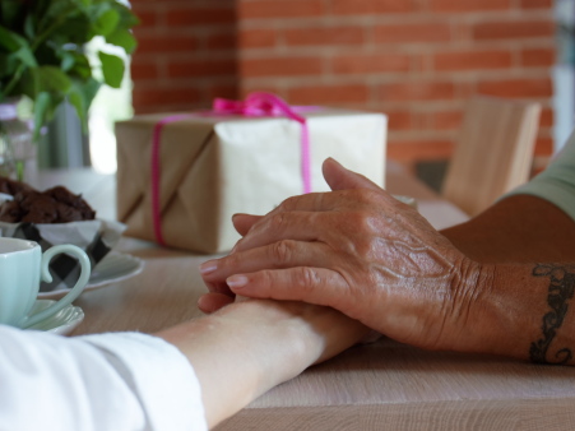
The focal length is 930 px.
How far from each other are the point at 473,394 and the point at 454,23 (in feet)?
7.41

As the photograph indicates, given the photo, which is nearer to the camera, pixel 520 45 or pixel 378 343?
pixel 378 343

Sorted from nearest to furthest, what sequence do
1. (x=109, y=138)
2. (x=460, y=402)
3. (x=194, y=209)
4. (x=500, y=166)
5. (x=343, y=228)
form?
(x=460, y=402) → (x=343, y=228) → (x=194, y=209) → (x=500, y=166) → (x=109, y=138)

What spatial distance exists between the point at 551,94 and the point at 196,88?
1.23 m

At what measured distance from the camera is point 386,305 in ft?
2.32

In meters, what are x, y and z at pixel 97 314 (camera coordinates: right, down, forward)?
(-0.18, 0.09, 0.86)

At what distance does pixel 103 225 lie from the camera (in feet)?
3.19

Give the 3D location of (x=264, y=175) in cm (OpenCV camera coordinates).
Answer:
(-3, -5, 120)

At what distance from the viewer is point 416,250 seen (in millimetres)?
742

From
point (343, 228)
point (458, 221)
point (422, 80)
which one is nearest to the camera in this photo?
point (343, 228)

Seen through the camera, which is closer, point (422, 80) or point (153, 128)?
point (153, 128)

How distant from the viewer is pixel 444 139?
2.88m

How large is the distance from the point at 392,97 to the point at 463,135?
22.2 inches

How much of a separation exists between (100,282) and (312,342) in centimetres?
35

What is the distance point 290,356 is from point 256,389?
2.0 inches

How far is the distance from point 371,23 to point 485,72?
38 cm

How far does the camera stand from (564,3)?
408cm

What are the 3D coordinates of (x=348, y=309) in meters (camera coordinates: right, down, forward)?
(0.05, 0.07, 0.71)

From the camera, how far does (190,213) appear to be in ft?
3.84

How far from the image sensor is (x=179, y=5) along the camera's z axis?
10.8 feet

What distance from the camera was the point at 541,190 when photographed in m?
1.06

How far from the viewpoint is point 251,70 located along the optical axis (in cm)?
280

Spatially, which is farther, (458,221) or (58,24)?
(458,221)
